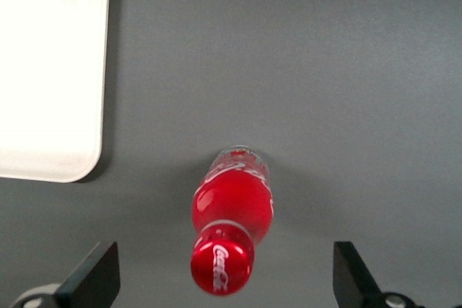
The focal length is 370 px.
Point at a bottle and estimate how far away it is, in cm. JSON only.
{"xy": [233, 210], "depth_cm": 19.4}
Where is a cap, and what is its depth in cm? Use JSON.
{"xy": [222, 255], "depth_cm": 15.5}
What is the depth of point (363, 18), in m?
0.33
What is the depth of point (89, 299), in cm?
11.4
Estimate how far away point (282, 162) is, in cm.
33.9
